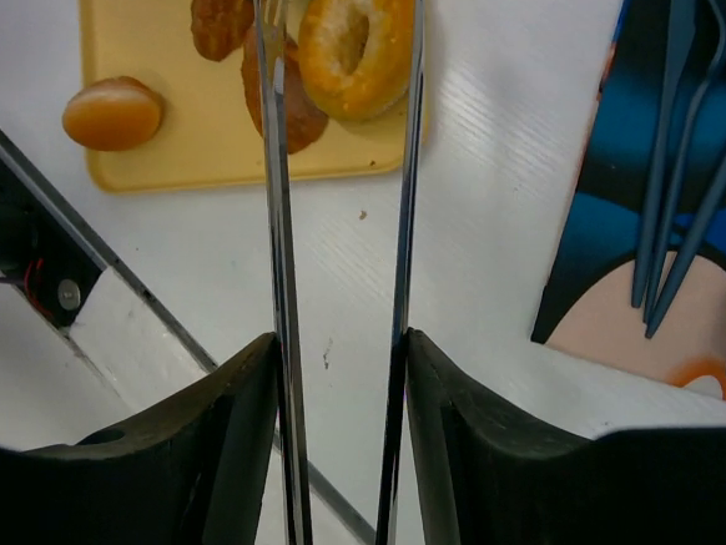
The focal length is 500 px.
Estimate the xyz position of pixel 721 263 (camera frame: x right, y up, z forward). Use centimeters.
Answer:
(18.8, 0.5, 25.7)

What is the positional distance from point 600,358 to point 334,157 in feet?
0.696

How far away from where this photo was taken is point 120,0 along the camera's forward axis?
40.8 cm

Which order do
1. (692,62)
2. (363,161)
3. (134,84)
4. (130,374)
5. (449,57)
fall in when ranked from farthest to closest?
(130,374), (134,84), (363,161), (449,57), (692,62)

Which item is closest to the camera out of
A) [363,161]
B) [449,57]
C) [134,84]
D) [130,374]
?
[449,57]

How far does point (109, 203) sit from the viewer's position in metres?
0.429

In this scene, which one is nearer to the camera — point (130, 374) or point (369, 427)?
point (369, 427)

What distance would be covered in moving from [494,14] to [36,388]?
0.528m

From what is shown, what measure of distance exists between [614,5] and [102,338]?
46.1 cm

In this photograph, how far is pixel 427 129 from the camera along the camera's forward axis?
31.9 cm

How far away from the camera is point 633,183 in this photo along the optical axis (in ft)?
0.892

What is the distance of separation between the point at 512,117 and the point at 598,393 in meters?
0.172

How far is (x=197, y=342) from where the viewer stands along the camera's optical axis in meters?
0.403

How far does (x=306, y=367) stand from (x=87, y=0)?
36.6cm

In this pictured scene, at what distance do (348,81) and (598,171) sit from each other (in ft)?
0.505

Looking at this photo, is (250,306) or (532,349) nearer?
(532,349)

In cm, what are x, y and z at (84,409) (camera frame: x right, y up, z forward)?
(-26.5, -13.1, 46.3)

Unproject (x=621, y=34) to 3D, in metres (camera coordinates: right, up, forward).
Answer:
(0.143, 0.132, 0.270)

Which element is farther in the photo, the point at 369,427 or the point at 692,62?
the point at 369,427

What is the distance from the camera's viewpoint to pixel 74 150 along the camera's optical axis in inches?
17.42

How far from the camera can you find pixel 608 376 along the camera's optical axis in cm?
28.6

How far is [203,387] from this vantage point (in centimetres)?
9.8

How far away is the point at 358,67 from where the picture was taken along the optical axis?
0.292 metres
